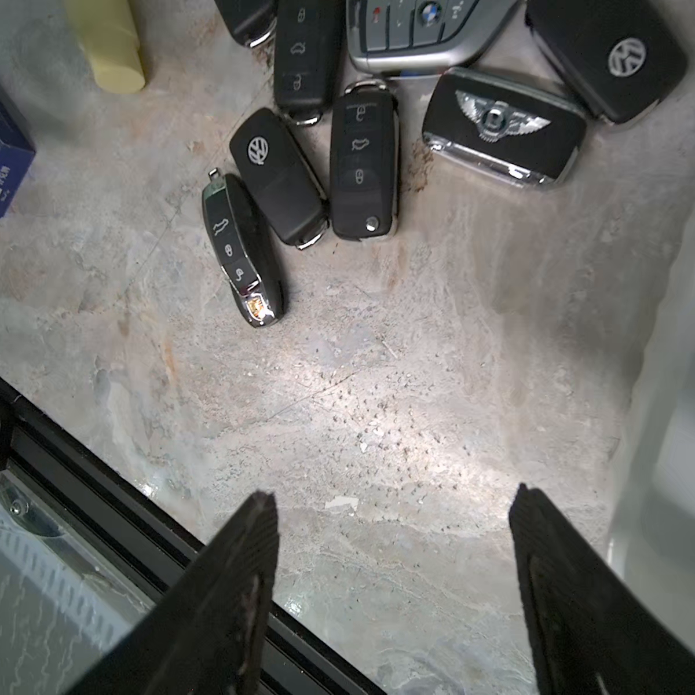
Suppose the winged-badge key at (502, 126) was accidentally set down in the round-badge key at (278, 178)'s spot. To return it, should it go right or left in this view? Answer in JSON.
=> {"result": "right"}
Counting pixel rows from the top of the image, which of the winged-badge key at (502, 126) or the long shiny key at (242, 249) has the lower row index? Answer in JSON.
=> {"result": "the winged-badge key"}
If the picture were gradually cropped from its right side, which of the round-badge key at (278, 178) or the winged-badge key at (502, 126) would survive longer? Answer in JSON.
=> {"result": "the round-badge key"}
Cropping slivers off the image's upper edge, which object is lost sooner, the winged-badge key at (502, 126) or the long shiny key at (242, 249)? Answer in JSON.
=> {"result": "the winged-badge key"}
